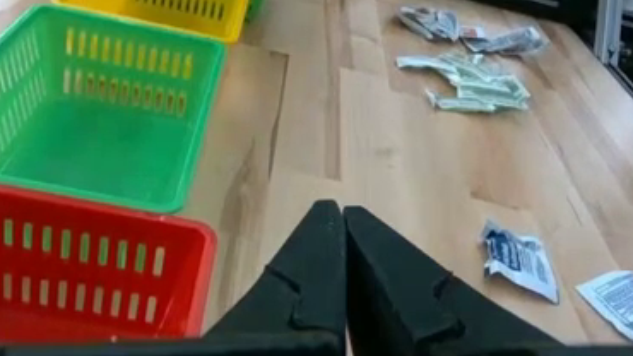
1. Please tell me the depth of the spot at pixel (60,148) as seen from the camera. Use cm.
34.0 cm
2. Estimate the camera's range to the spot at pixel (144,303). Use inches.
9.4 in
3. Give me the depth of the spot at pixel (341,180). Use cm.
39.9 cm
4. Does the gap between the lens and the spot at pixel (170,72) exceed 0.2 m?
yes
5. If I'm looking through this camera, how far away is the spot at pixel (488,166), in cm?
46.1 cm
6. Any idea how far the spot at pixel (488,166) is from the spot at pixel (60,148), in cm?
32.4 cm
